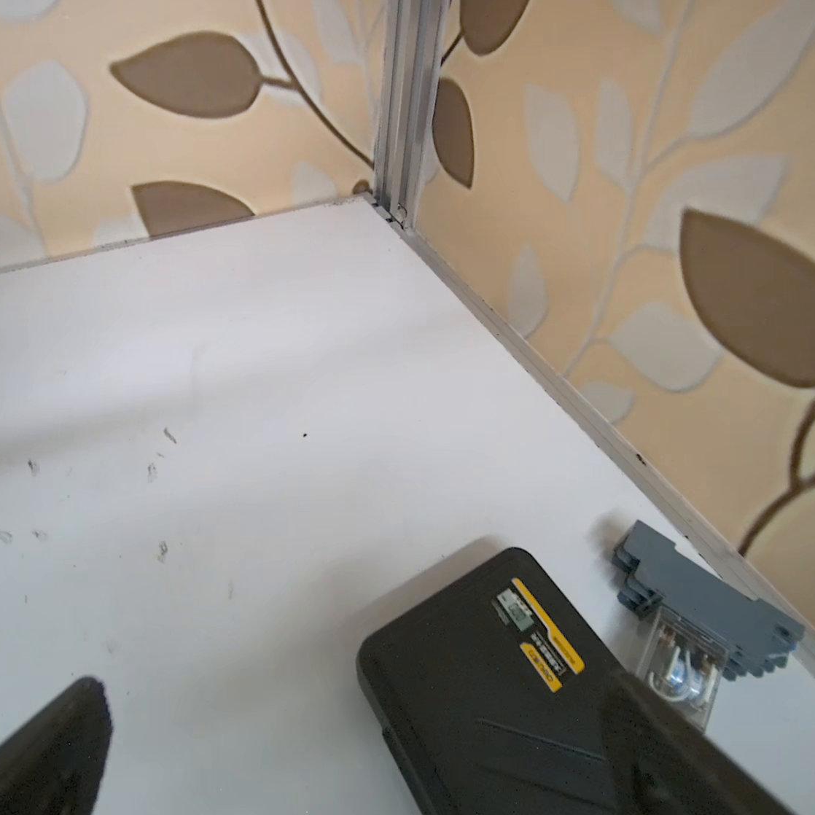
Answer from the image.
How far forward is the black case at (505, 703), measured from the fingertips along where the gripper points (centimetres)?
~6.7 centimetres.
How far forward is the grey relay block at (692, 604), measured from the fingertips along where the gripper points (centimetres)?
~11.0 centimetres.
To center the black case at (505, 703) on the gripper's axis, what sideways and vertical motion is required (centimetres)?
6.3 centimetres to the right, then 9.0 centimetres down.
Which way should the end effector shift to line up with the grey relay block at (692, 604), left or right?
Right.
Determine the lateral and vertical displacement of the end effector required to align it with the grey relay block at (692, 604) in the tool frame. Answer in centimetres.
16.2 centimetres to the right, then 8.4 centimetres down.
